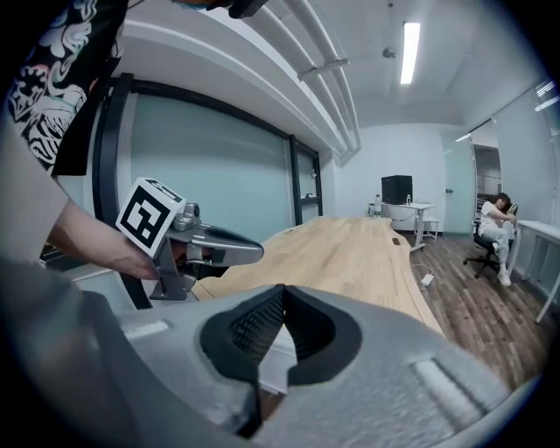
> The surface at <378, 147> is how far from the surface at <269, 133>?
8.8 ft
> Please tell me the depth of the surface at <378, 147> as seen from the camera.
7.9 ft
> Which object, the surface at <168, 295> or the surface at <269, 133>, has more distance to the camera?
The surface at <269, 133>
> Next: depth of the surface at <324, 189> minus depth of the surface at <325, 145>.
1.4 ft
> What's the distance from my viewpoint to the surface at <308, 255>?
1.8 ft
> Estimate, in the real 3D scene, the distance from the surface at <168, 295> to the surface at <232, 218>.
3.1 ft
> I need to know if the surface at <232, 218> is closer than 1 ft to the camera. Return a boolean.
False
